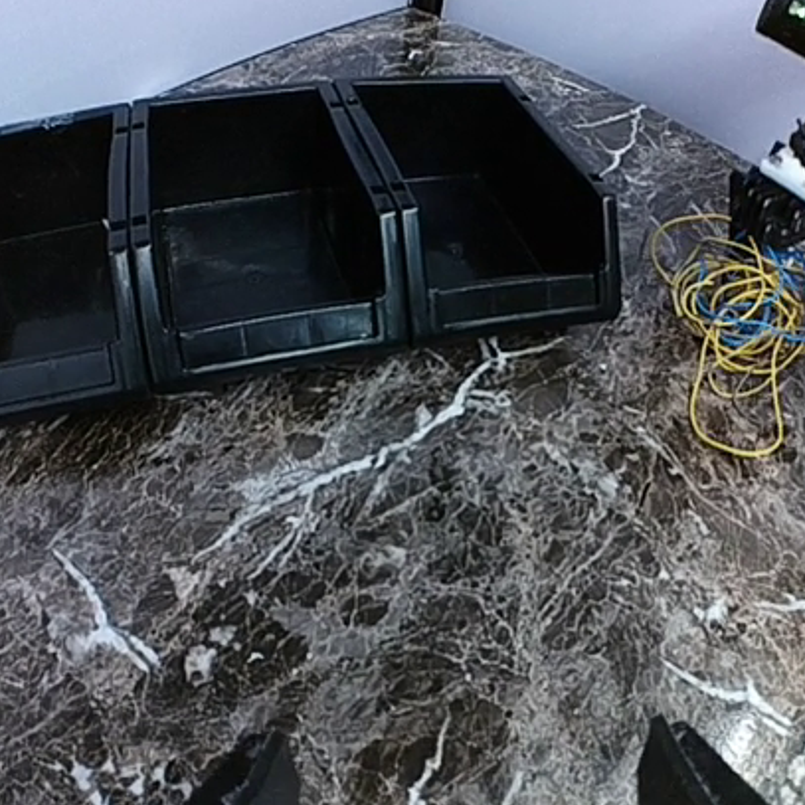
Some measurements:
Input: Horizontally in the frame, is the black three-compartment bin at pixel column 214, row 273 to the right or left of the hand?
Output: left
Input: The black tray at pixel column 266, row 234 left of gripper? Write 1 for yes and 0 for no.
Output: 1
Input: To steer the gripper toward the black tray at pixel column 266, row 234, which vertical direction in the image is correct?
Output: up
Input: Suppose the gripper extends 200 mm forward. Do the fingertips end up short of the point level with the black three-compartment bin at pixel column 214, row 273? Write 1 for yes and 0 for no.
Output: 1
